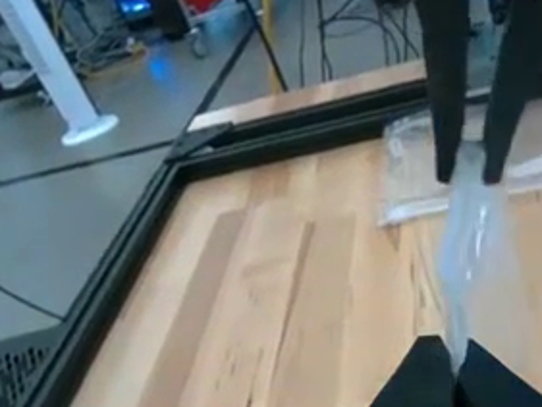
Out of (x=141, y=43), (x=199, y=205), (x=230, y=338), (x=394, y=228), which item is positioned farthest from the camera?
(x=141, y=43)

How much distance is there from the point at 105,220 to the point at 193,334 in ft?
6.970

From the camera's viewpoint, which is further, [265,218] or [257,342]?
[265,218]

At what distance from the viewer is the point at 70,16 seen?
451.4 centimetres

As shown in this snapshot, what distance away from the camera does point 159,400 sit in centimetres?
39.3

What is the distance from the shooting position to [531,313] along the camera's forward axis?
334 millimetres

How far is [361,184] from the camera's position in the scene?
0.528 m

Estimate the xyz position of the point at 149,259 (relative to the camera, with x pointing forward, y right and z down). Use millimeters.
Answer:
(550, -99, 48)

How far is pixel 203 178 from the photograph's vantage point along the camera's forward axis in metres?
0.650

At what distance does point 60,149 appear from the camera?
11.130 ft

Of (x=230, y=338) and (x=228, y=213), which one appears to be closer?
(x=230, y=338)

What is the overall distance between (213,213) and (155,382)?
204mm

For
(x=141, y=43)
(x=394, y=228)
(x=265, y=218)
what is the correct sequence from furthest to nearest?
1. (x=141, y=43)
2. (x=265, y=218)
3. (x=394, y=228)

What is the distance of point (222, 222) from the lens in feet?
1.830

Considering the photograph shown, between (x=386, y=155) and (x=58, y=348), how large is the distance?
302 mm

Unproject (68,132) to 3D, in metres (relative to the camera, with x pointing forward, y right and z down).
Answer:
(3.593, -1.036, -0.363)

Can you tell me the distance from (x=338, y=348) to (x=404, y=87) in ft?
1.098

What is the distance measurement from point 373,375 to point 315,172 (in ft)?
0.883

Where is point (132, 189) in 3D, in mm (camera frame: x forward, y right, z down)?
(2657, -536, -47)

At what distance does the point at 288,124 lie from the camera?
65.9 cm

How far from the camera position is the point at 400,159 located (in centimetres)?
53.9

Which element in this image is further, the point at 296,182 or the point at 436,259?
the point at 296,182

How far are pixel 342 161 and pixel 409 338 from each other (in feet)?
0.833
